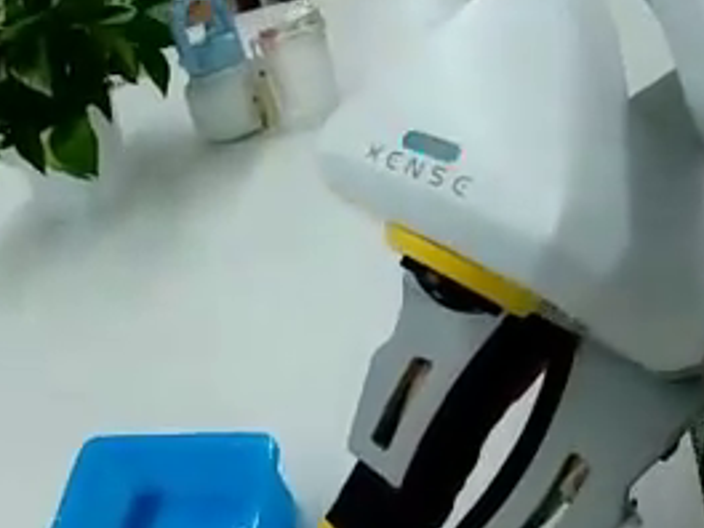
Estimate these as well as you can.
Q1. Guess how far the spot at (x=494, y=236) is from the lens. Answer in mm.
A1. about 65 millimetres

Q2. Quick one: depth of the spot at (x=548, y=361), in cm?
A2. about 12.3 centimetres

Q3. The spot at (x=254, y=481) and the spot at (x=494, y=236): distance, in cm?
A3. about 25.6 centimetres

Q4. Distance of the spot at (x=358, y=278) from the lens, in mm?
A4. about 426 millimetres

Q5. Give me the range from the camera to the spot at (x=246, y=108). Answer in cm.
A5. about 67.2 centimetres

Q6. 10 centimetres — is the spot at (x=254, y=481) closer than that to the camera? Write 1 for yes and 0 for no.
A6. 0

